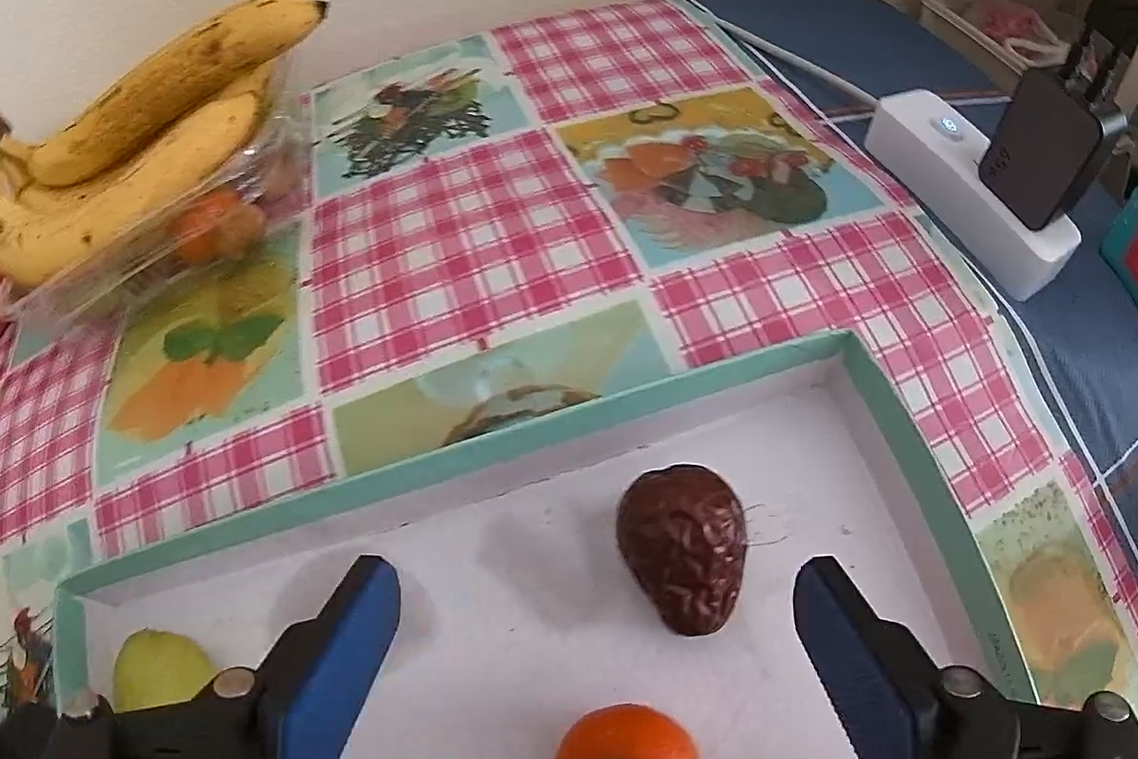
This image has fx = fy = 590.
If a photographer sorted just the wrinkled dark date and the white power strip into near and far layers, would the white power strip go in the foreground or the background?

the background

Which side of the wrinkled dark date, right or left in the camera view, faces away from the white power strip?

left

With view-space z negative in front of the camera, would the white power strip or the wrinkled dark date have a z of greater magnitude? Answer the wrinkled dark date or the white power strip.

the white power strip

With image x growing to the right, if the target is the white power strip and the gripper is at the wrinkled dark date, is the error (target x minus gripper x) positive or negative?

positive

